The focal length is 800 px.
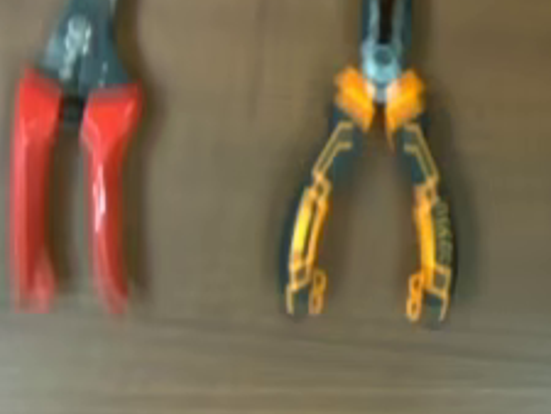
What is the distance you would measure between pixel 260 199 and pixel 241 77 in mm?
55

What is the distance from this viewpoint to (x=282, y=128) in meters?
0.36

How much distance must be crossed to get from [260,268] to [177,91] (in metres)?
0.09

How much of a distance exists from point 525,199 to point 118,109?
0.597 feet

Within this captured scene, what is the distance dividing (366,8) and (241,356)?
0.539 feet

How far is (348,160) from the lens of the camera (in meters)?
0.35

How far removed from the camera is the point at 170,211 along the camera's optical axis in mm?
364

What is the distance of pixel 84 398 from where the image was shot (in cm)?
37.5

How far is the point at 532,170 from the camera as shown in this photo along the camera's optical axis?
349 mm

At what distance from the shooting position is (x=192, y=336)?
1.209 feet

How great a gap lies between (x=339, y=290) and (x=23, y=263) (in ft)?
0.44

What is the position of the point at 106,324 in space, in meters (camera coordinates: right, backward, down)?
(-0.073, -0.371, 0.052)

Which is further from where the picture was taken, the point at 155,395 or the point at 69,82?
the point at 155,395

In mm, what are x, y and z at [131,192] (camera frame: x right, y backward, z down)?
(-61, -364, -7)

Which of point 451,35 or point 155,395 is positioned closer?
point 451,35

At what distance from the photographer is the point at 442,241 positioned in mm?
336

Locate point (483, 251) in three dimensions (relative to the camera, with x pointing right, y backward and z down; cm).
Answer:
(9.6, -35.4, 2.0)

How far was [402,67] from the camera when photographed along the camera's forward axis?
1.107 ft

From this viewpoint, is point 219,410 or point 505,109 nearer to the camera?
point 505,109

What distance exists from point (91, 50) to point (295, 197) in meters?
0.10

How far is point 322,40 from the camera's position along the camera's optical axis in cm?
35.1
